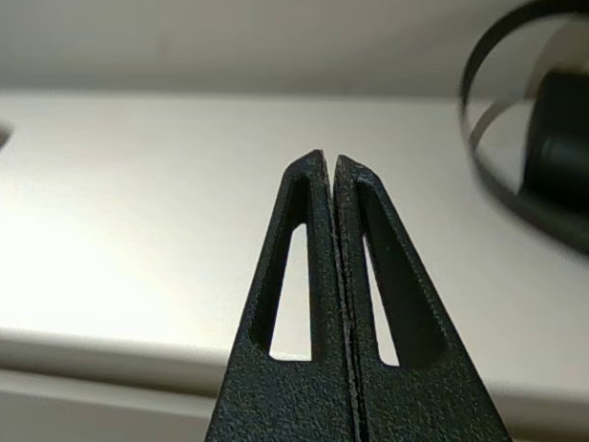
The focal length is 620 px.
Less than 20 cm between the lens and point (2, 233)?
No.
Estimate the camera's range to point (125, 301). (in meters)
Roughly 0.373 m.
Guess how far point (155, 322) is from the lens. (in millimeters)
Roughly 357 mm.
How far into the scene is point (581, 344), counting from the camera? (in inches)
Roughly 12.7 in.
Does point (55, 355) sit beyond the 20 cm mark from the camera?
Yes.
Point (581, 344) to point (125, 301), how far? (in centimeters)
Roughly 25.4 cm.
